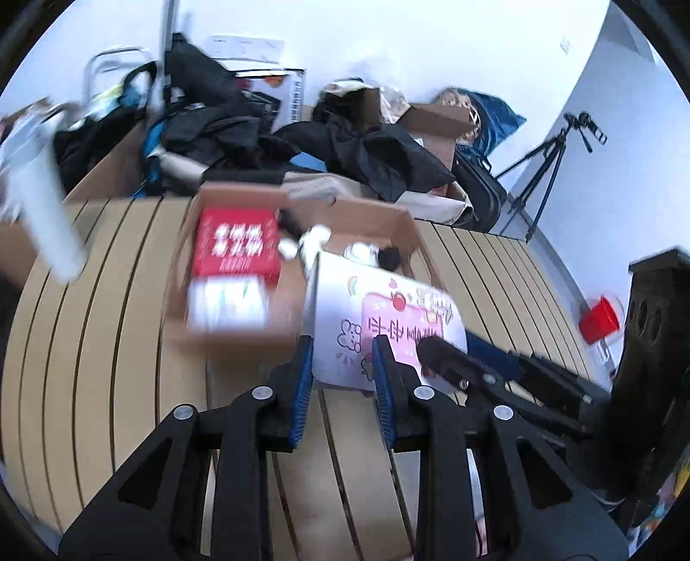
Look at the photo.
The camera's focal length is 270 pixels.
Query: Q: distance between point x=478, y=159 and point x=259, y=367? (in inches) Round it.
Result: 38 inches
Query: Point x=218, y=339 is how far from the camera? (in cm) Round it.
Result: 20 centimeters
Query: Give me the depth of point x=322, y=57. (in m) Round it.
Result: 0.63 meters
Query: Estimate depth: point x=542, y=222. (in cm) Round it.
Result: 185 centimeters
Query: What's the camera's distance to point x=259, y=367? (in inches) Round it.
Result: 10 inches
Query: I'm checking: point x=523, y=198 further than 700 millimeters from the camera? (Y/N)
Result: Y
